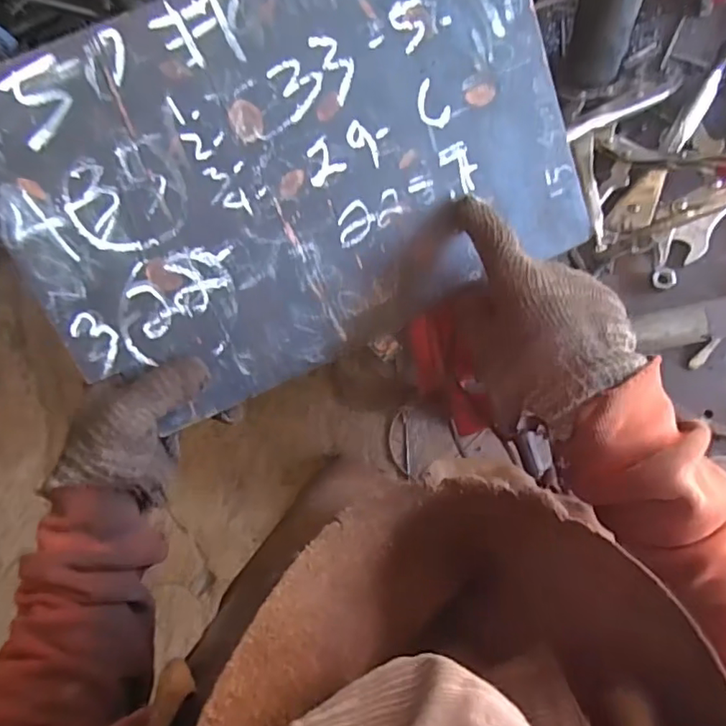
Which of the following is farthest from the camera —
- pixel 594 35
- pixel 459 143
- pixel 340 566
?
pixel 594 35

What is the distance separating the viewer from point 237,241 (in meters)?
0.40

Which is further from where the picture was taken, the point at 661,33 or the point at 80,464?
the point at 661,33

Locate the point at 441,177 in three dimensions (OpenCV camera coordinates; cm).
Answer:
(5.6, -13.6, 42.3)

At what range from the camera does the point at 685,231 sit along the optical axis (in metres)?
0.53

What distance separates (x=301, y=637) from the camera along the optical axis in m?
0.23

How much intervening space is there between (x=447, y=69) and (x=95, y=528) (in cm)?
39.7

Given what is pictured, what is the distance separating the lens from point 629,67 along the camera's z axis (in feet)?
1.87

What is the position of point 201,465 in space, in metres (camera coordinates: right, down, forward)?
(-0.413, 0.260, 1.433)

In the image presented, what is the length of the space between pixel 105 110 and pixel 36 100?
3.9 cm

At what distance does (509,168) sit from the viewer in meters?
0.43

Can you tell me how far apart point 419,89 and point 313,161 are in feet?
0.29

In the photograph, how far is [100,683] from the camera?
1.214ft

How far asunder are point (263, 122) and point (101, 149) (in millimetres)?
105

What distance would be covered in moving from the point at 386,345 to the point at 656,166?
2.868 ft

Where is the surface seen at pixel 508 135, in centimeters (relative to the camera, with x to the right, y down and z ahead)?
(10.5, -16.6, 42.5)

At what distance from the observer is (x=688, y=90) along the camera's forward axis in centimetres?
54.1

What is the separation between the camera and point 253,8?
35.9 centimetres

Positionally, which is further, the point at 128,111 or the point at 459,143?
the point at 459,143

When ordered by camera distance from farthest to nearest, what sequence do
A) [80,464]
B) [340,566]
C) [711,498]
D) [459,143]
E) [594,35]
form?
[594,35] → [459,143] → [80,464] → [711,498] → [340,566]

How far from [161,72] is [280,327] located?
0.594 ft

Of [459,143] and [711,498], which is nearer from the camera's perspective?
[711,498]

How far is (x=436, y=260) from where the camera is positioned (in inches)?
17.20
